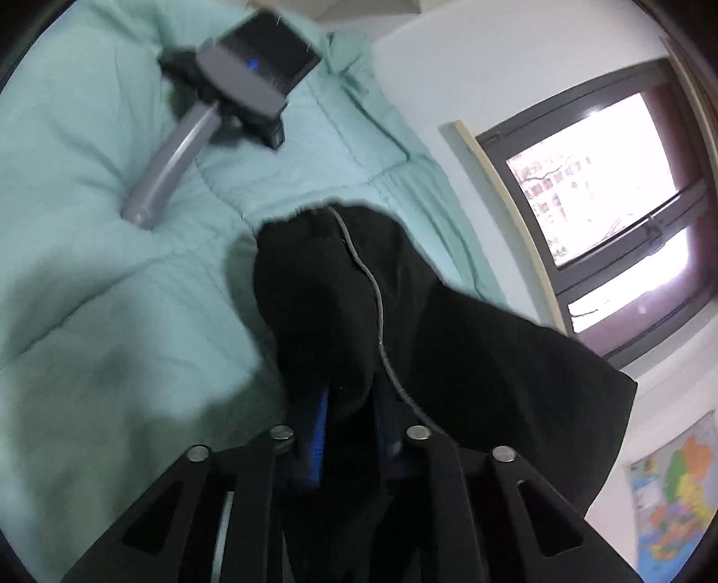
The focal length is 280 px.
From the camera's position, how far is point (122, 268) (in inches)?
3.69

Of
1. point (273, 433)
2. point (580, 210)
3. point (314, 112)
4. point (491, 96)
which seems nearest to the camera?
point (273, 433)

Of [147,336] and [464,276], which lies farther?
[464,276]

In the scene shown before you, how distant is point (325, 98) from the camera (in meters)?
0.383

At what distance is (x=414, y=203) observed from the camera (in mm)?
553

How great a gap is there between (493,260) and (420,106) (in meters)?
0.501

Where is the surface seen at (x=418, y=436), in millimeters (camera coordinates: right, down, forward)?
(20, 39, 76)

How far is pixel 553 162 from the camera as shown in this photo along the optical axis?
653mm

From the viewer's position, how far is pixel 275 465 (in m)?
0.067

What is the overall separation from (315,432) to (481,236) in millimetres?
796

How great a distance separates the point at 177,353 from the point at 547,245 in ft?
3.405

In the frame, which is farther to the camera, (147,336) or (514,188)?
(514,188)

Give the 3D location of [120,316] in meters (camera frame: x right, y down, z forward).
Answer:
(-0.102, 0.004, 0.090)

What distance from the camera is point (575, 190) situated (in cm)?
66.8

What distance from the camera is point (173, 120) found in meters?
0.139

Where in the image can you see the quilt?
(90, 268)

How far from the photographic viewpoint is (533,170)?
0.696 meters

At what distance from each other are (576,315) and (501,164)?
0.672 meters
